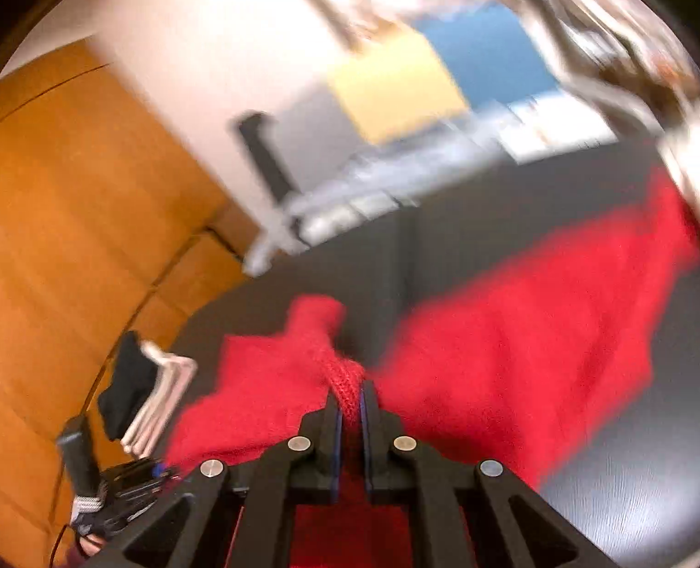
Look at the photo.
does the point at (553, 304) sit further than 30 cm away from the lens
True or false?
False.

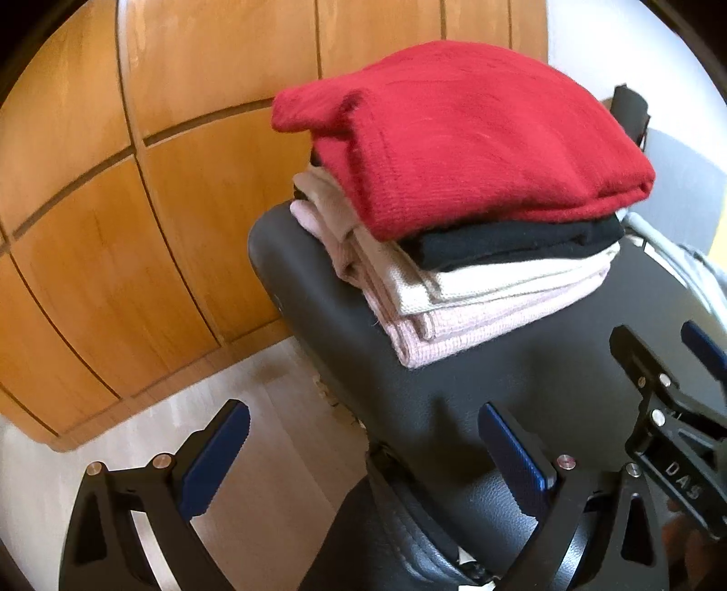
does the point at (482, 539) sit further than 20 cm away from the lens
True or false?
False.

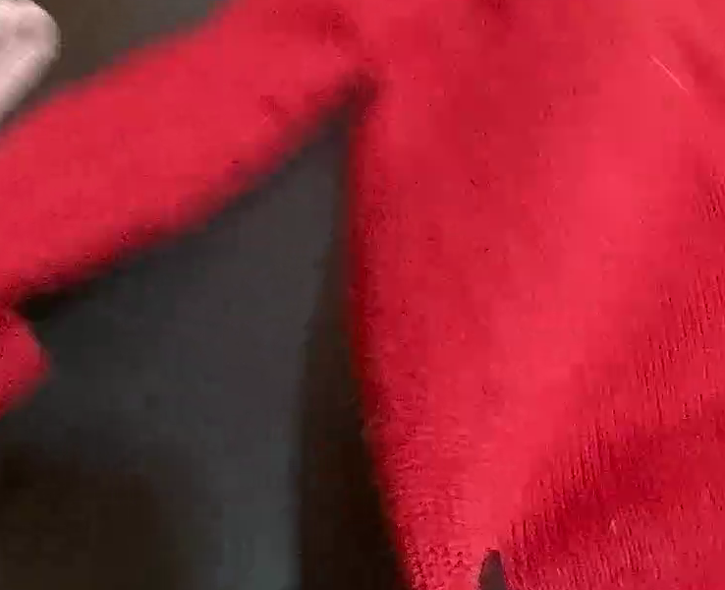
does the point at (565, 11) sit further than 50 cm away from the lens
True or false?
False.

